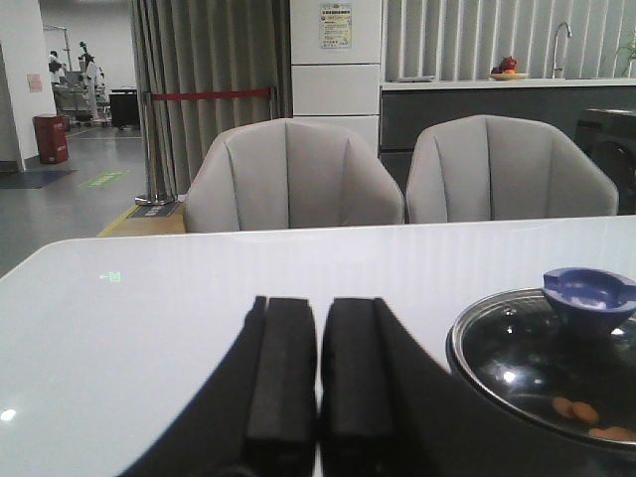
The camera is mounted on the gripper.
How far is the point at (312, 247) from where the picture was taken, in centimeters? 79.7
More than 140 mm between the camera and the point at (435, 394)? No.
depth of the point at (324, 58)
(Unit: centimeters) 319.3
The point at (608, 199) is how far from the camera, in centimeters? 110.9
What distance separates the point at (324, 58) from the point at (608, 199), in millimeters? 2390
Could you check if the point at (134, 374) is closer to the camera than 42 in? Yes.
